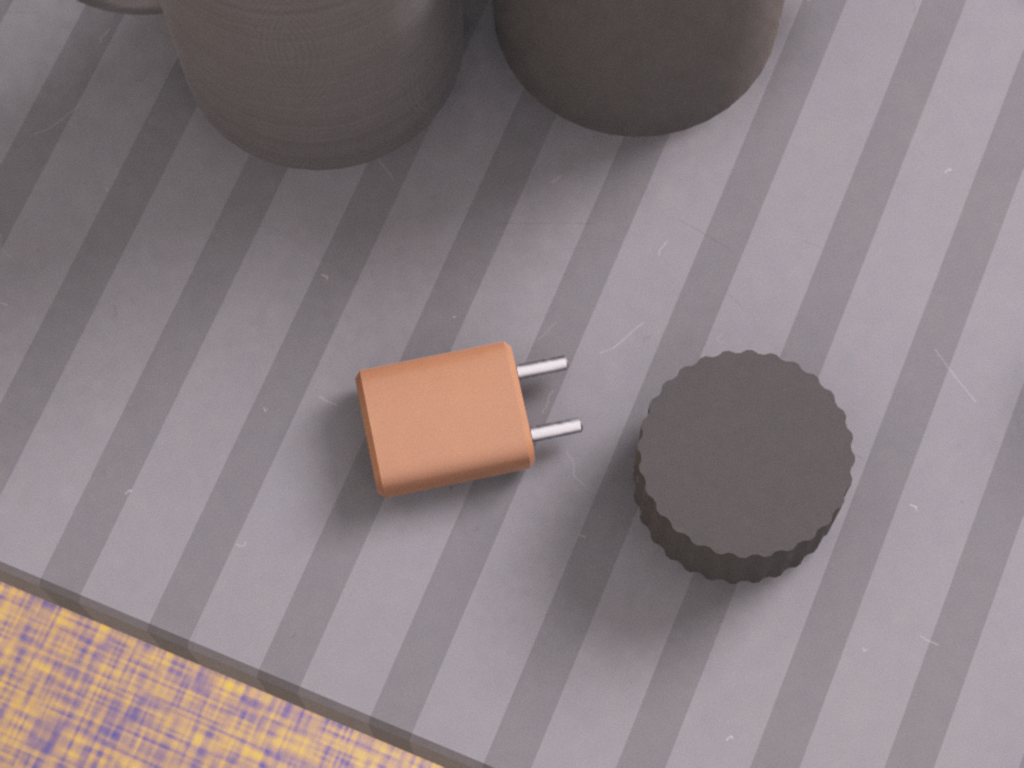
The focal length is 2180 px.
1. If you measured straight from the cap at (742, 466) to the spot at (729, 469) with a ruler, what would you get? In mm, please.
about 4 mm
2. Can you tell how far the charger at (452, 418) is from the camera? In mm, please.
about 608 mm
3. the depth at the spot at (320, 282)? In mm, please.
about 638 mm
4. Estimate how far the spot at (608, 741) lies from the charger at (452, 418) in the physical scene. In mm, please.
about 99 mm
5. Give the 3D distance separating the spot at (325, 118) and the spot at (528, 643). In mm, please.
about 158 mm
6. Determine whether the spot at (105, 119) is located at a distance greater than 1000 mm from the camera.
nope
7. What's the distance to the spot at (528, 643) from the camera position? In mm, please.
about 604 mm
